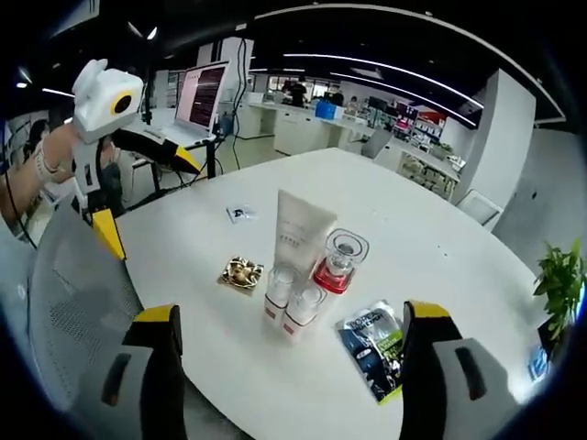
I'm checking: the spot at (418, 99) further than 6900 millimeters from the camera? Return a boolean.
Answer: false
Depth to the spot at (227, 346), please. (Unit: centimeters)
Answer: I'd say 20.8 centimeters.
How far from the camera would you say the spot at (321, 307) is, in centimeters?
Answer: That's 19.3 centimeters.
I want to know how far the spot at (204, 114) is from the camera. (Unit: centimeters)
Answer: Looks like 47.3 centimeters.
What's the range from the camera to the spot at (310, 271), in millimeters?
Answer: Depth: 190 millimeters.
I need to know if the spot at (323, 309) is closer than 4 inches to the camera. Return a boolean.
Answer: false
